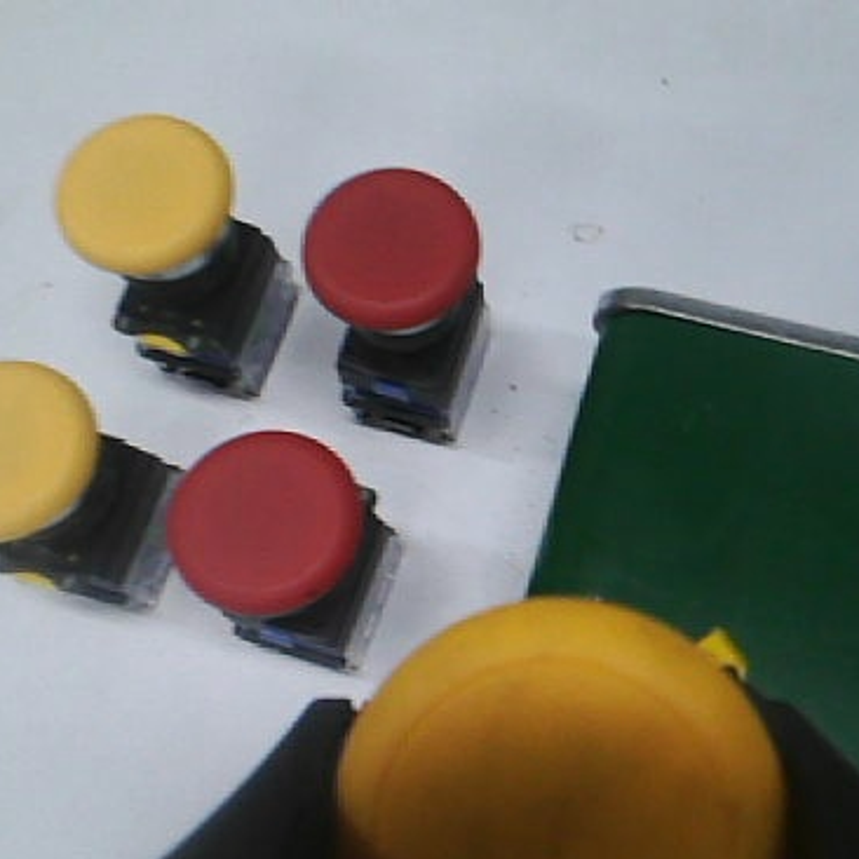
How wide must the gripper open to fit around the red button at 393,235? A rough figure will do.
Approx. 0.04 meters
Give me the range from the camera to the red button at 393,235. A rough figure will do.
Approx. 0.25 meters
